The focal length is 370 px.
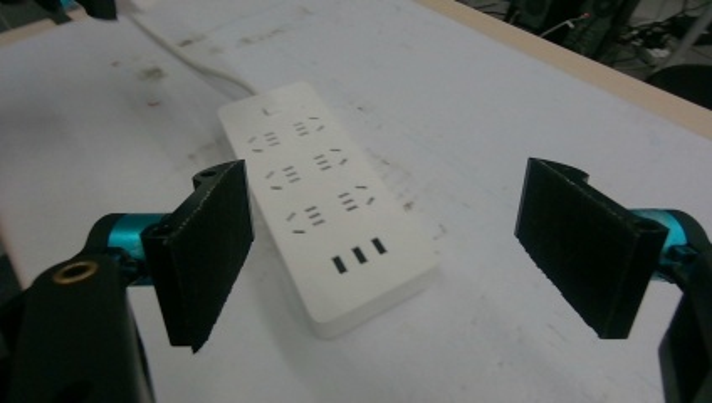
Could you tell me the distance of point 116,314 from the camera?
5.7 centimetres

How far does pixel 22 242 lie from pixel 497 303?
0.34m

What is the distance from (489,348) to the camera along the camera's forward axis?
0.22m

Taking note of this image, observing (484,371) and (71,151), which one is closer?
(484,371)

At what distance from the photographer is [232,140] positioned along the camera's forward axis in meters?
0.29

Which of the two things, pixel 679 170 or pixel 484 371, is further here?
pixel 679 170

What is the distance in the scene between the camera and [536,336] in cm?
22.5

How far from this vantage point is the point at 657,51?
157.0 centimetres

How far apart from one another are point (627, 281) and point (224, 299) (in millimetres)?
91

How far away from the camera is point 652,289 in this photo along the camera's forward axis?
0.798ft

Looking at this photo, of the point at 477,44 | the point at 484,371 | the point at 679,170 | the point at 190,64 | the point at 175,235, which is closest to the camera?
the point at 175,235

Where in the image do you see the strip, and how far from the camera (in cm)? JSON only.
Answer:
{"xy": [324, 202], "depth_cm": 25.1}

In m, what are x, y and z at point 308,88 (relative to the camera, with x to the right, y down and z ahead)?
(-0.043, -0.102, 0.330)

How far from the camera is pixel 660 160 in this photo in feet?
1.03

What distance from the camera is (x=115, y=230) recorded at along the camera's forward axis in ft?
0.27

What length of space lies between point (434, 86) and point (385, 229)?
20.8 centimetres

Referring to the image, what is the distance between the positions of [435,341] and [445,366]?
1.5 centimetres

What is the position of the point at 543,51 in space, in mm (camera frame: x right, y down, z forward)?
(222, -177, 428)
